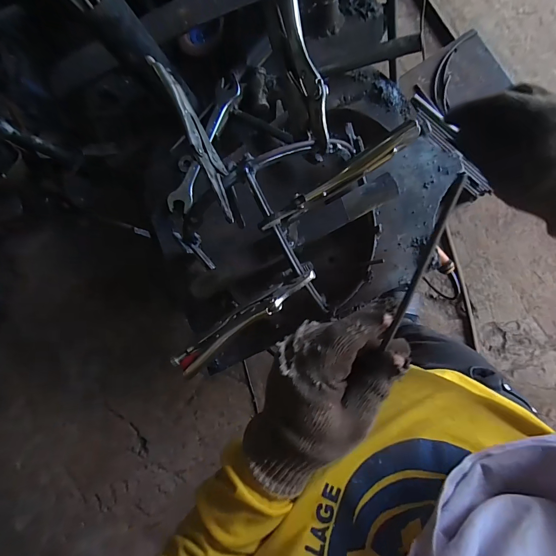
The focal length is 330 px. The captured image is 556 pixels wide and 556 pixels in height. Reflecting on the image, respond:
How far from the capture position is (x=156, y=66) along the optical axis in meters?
0.36

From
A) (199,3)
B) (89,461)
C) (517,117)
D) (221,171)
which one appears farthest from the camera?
(89,461)

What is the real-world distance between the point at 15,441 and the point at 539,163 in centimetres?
209.3

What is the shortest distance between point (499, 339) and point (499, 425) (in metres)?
1.06

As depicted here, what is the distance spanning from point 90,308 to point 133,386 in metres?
0.38

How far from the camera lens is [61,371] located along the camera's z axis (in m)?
1.57

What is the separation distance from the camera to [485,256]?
46.54 inches

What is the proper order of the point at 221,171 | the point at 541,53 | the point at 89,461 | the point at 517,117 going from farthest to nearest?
1. the point at 89,461
2. the point at 541,53
3. the point at 221,171
4. the point at 517,117

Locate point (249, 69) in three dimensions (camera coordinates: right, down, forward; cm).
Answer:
(-4.3, -30.9, 49.2)

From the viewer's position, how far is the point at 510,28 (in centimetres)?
119.9

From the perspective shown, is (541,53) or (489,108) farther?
(541,53)

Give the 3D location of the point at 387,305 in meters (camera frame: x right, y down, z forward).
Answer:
(0.079, 0.020, 0.239)

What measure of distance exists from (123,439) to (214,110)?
4.563ft

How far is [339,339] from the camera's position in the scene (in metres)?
0.22

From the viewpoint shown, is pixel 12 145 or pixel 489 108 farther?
pixel 12 145

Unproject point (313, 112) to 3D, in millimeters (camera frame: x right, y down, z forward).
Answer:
(39, -179, 358)

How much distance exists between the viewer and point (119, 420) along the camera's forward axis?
1.37m

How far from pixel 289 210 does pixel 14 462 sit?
6.327 feet

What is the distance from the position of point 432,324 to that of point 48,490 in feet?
5.81

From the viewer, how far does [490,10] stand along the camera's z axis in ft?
3.98

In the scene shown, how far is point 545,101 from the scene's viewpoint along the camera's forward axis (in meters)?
0.27

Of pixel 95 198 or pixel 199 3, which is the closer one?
pixel 199 3

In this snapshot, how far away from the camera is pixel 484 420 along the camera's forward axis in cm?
29.0
